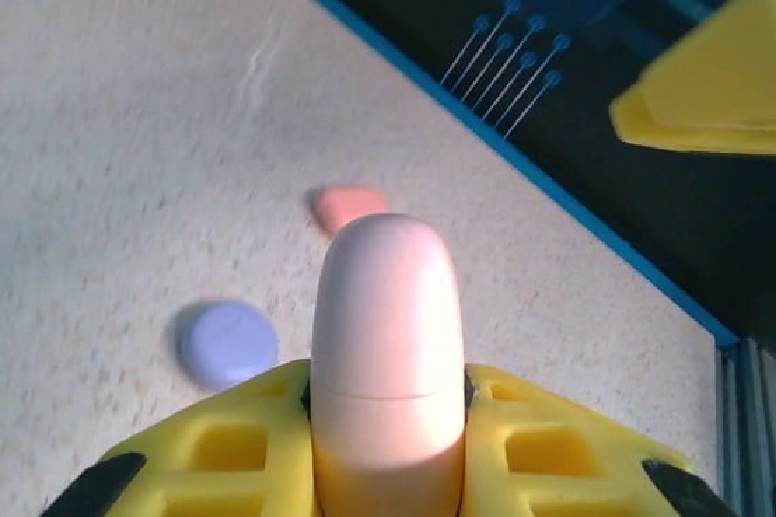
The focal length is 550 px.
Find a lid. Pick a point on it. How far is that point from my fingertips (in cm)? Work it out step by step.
Where the fingertips would meet: at (391, 397), depth ~ 9.3 cm
Lid: at (230, 345), depth ~ 27.4 cm
Ahead = object depth - fingertip depth = 27.4 - 9.3 = 18.1 cm
Right of the fingertips ~ -7.8 cm
Down from the fingertips ~ 4.0 cm
Distance = sqrt(ahead**2 + right**2 + down**2) = sqrt(18.1**2 + (-7.8)**2 + 4.0**2) = 20.1 cm
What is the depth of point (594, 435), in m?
0.070
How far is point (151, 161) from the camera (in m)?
0.363
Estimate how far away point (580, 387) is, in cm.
41.5
